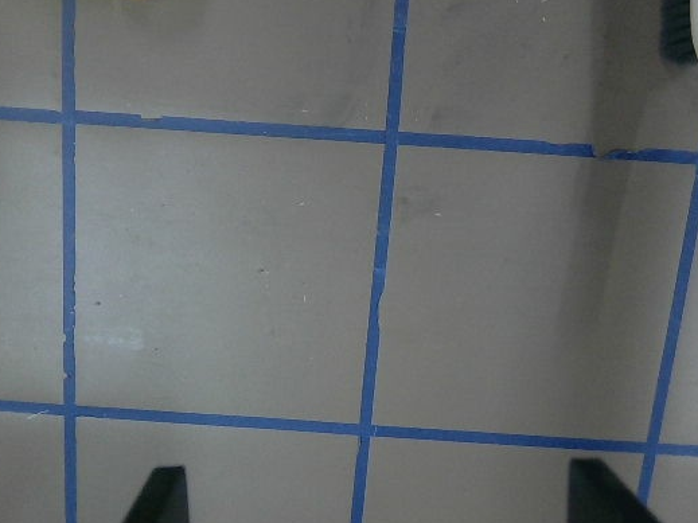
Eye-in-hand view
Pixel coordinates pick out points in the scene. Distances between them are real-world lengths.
the spot at pixel (570, 94) / the spot at pixel (4, 510) distance	575 millimetres
range to the spot at pixel (4, 510)	528 millimetres
the spot at pixel (217, 520) z-depth	535 millimetres
